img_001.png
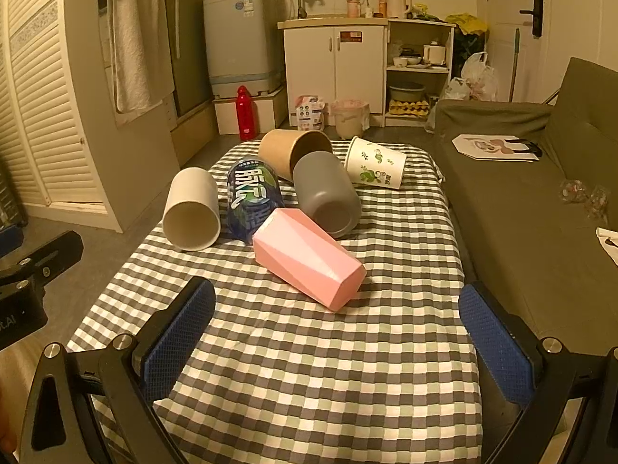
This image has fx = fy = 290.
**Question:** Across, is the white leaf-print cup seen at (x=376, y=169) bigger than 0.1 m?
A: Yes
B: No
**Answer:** B

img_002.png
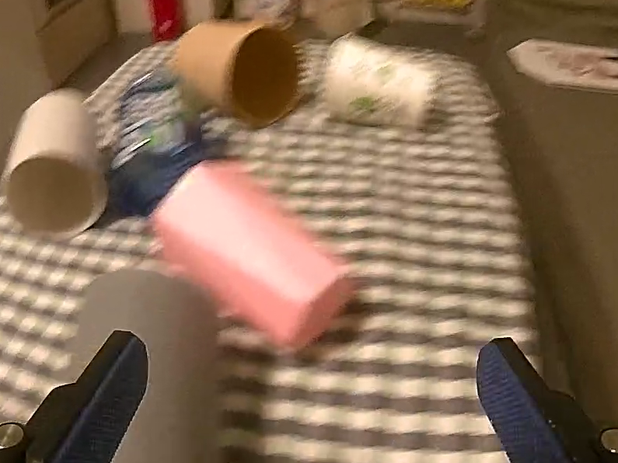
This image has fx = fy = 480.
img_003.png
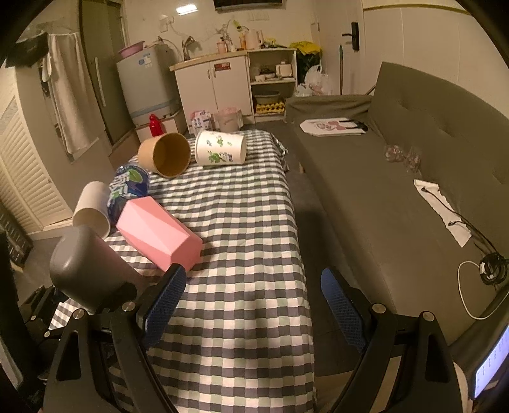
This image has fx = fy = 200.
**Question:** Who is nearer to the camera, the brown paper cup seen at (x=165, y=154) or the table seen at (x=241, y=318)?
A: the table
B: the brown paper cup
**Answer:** A

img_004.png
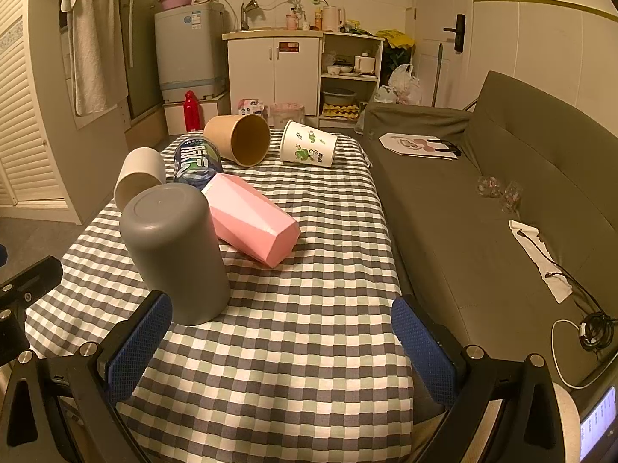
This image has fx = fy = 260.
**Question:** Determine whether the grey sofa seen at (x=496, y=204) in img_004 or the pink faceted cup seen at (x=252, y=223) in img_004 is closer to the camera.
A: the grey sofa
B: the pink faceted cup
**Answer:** B

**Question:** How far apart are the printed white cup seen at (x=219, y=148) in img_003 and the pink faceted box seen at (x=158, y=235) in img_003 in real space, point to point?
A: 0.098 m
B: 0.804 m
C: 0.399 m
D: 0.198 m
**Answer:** D

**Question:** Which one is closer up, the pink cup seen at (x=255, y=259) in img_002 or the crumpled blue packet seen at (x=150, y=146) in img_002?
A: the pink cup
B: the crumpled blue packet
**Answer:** A

